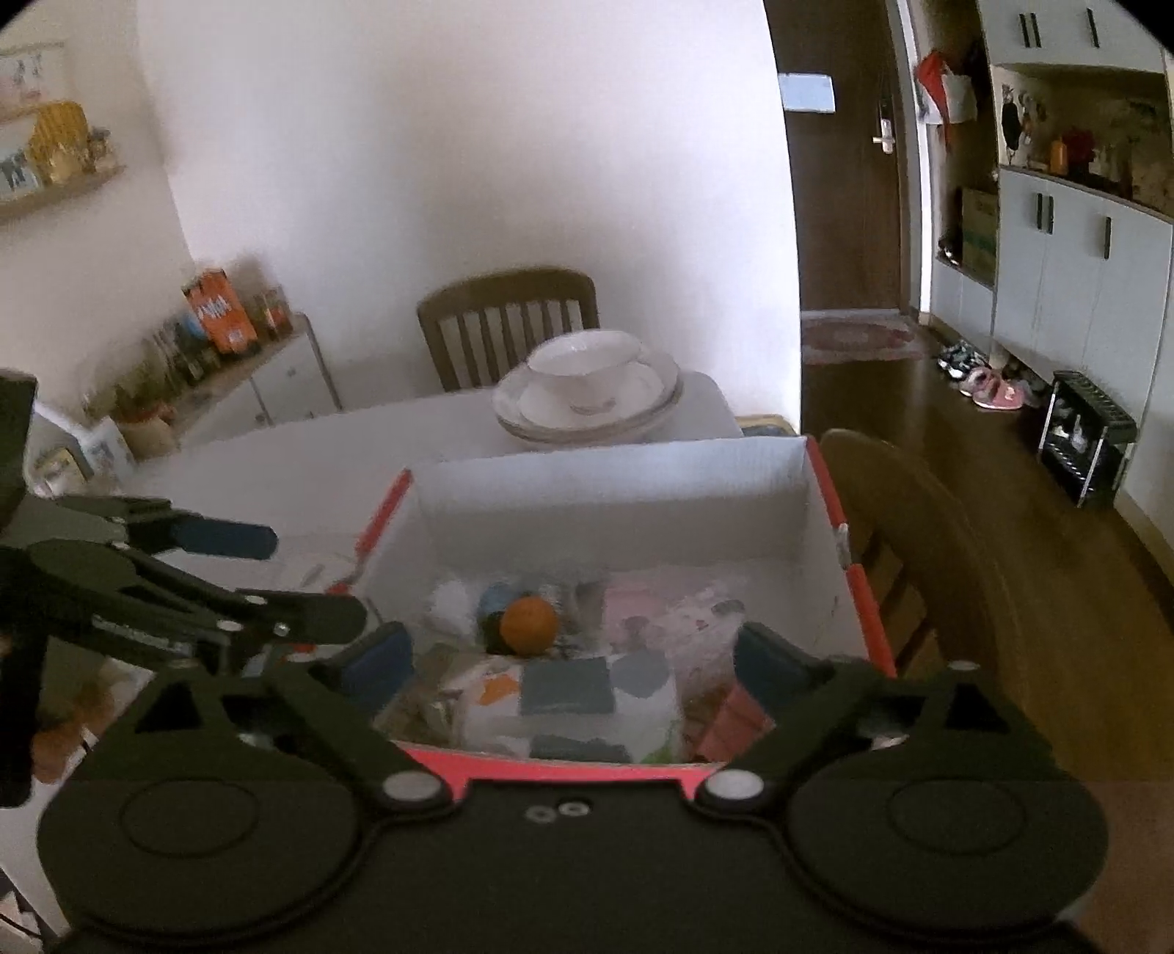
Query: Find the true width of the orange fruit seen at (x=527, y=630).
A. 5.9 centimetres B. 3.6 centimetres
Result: B
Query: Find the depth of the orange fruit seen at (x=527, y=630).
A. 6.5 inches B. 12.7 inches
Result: B
